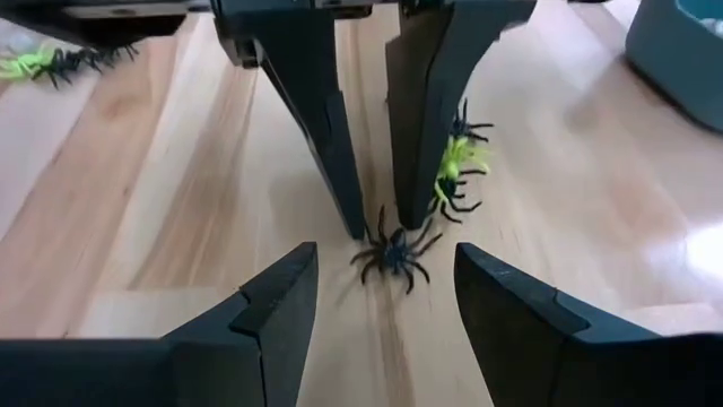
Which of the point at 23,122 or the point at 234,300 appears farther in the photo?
the point at 23,122

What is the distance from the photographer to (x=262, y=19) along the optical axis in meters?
0.09

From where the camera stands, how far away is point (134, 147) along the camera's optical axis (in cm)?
16.5

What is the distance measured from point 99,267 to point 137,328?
0.03 m

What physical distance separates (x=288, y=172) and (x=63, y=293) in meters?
0.09

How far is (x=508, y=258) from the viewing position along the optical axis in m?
0.13

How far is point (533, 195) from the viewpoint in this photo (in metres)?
0.15

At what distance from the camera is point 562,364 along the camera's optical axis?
61 millimetres

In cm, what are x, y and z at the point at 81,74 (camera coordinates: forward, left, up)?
(19.9, 15.2, 6.9)

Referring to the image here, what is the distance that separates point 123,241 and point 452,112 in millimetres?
127

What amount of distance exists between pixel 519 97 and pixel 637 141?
0.06 meters

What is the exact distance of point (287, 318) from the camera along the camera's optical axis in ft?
0.23

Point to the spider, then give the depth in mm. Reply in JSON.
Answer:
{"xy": [393, 254], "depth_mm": 132}

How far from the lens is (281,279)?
0.260 feet

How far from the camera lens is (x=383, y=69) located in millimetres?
200

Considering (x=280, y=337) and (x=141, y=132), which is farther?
(x=141, y=132)

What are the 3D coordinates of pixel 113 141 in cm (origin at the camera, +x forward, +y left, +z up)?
(16.8, 11.3, 2.6)

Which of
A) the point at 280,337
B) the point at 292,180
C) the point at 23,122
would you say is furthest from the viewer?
the point at 23,122
